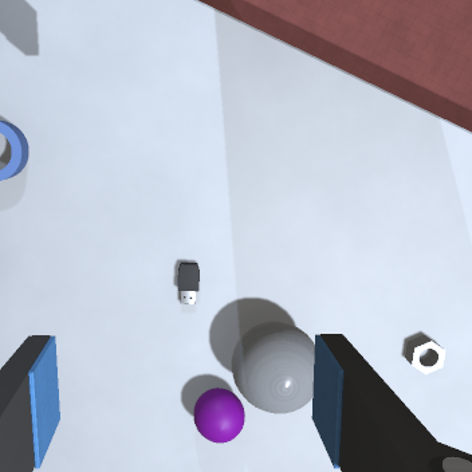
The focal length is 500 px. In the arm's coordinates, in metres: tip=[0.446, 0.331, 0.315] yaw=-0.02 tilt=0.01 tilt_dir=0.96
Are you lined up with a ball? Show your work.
Ball: at (275, 366)
Going straight down, the gripper lands at: (182, 206)
Gap right in the picture ≈ 0.066 m
Gap up in the picture ≈ -0.108 m
Picture right, in the arm's axes = (cos(yaw), sin(yaw)) = (cos(-0.02), sin(-0.02)) = (1.000, -0.020)
Picture up, in the arm's axes = (-sin(yaw), cos(yaw)) = (0.020, 1.000)
Move = gap right * picture right + gap up * picture up = 0.066 * (1.000, -0.020) + (-0.108) * (0.020, 1.000) = (0.064, -0.109) m
New position = tip + move = (0.446, 0.331) + (0.064, -0.109) = (0.510, 0.222) m
Length of the move = sqrt(0.064^2 + (-0.109)^2) = 0.126 m
Lined up (within 0.02 m)? 0.126 >= 0.02, so no
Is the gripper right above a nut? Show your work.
Nut: at (431, 360)
Going straight down, the gripper lands at: (182, 206)
Gap right in the picture ≈ 0.209 m
Gap up in the picture ≈ -0.132 m
Picture right, in the arm's axes = (cos(yaw), sin(yaw)) = (cos(-0.02), sin(-0.02)) = (1.000, -0.020)
Picture up, in the arm's axes = (-sin(yaw), cos(yaw)) = (0.020, 1.000)
Move = gap right * picture right + gap up * picture up = 0.209 * (1.000, -0.020) + (-0.132) * (0.020, 1.000) = (0.206, -0.136) m
New position = tip + move = (0.446, 0.331) + (0.206, -0.136) = (0.652, 0.195) m
Length of the move = sqrt(0.206^2 + (-0.136)^2) = 0.247 m
Lined up (within 0.02 m)? 0.247 >= 0.02, so no
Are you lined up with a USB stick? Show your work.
USB stick: at (188, 282)
Going straight down, the gripper lands at: (182, 206)
Gap right in the picture ≈ 0.004 m
Gap up in the picture ≈ -0.062 m
Picture right, in the arm's axes = (cos(yaw), sin(yaw)) = (cos(-0.02), sin(-0.02)) = (1.000, -0.020)
Picture up, in the arm's axes = (-sin(yaw), cos(yaw)) = (0.020, 1.000)
Move = gap right * picture right + gap up * picture up = 0.004 * (1.000, -0.020) + (-0.062) * (0.020, 1.000) = (0.003, -0.062) m
New position = tip + move = (0.446, 0.331) + (0.003, -0.062) = (0.449, 0.269) m
Length of the move = sqrt(0.003^2 + (-0.062)^2) = 0.062 m
Lined up (within 0.02 m)? 0.062 >= 0.02, so no
